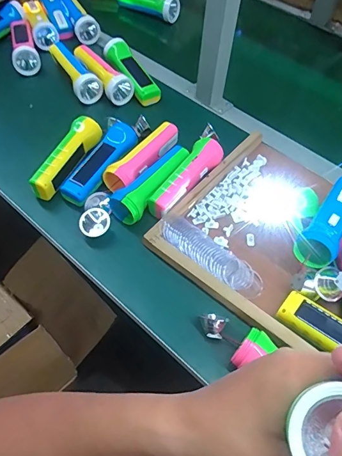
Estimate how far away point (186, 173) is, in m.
0.569
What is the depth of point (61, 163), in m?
0.586
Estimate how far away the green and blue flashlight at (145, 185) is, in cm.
58.6
